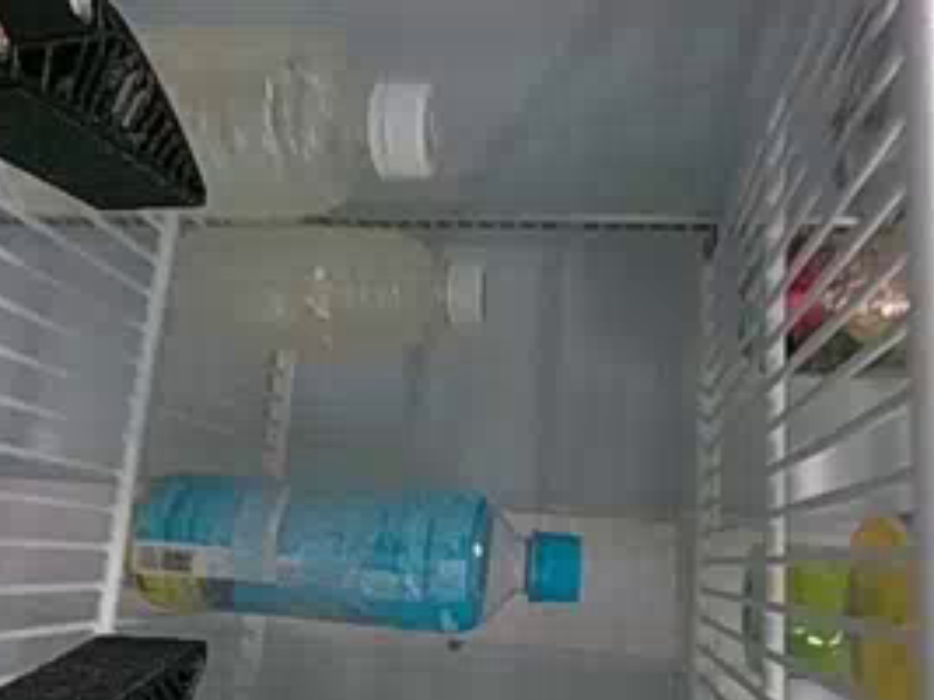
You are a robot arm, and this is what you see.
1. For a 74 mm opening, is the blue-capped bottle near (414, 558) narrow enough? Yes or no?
yes
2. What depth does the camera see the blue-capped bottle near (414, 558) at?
31.7 cm
